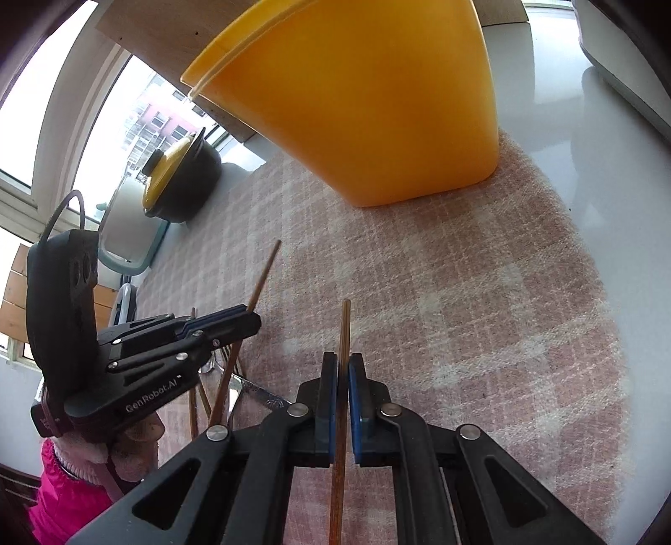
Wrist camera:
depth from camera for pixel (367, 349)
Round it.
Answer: 15 centimetres or so.
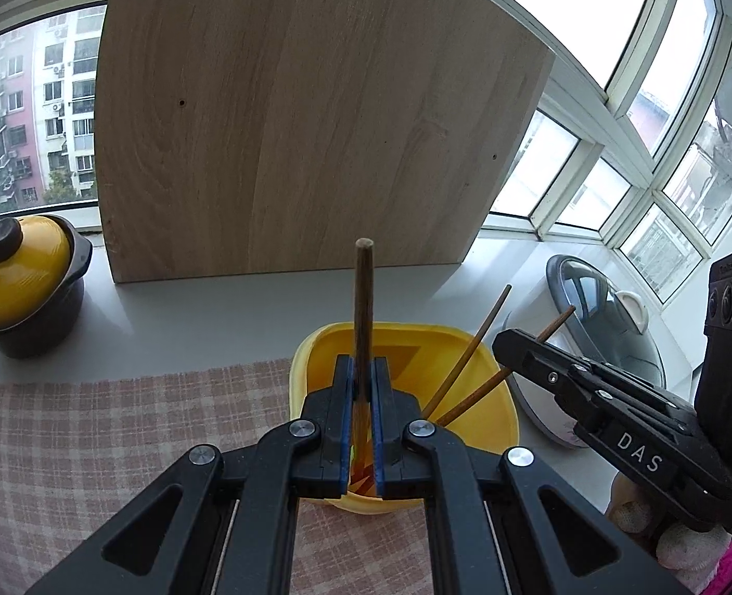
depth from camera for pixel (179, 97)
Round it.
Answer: 21 centimetres or so.
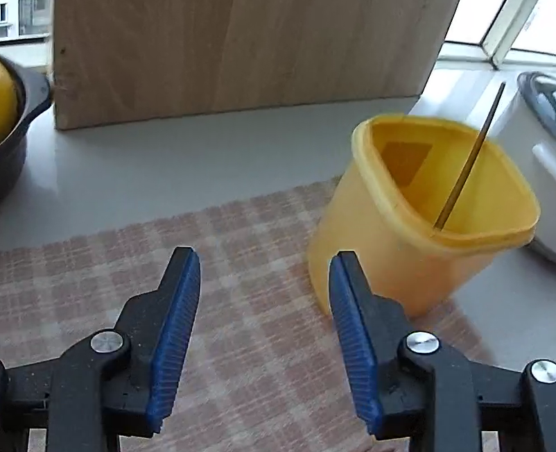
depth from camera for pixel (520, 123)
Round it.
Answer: 45 centimetres or so.
